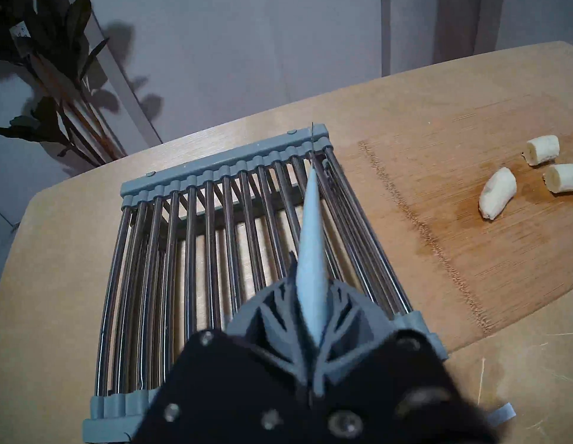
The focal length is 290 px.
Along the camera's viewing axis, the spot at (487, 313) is 21 cm out.
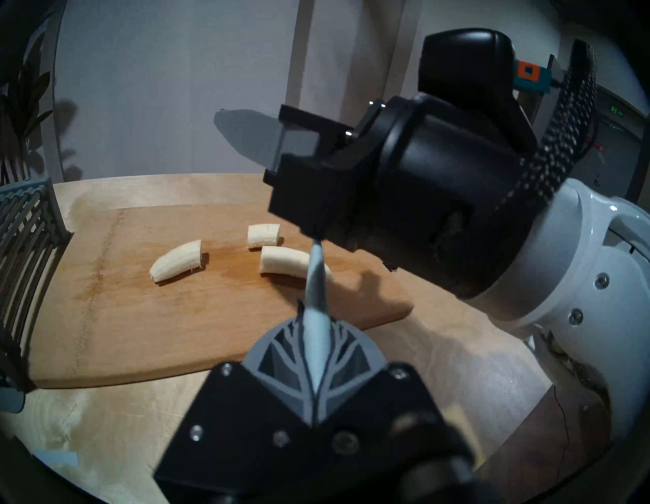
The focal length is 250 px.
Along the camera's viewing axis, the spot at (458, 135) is 9 cm out.
